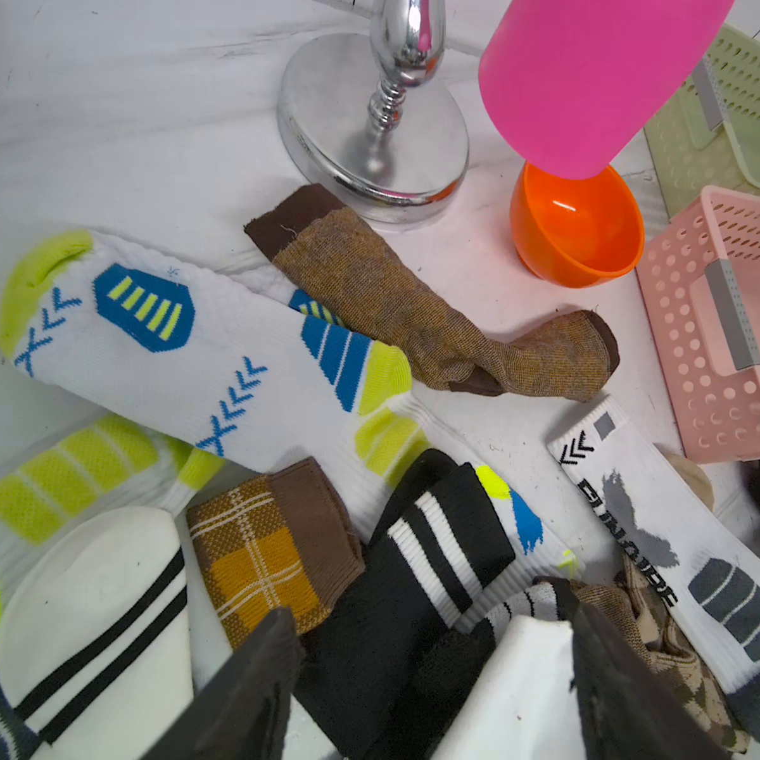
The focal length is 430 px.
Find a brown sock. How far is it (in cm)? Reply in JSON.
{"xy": [311, 235], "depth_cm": 24.5}
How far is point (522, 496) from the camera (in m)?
0.30
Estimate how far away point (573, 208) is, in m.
0.36
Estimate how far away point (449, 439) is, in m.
0.27
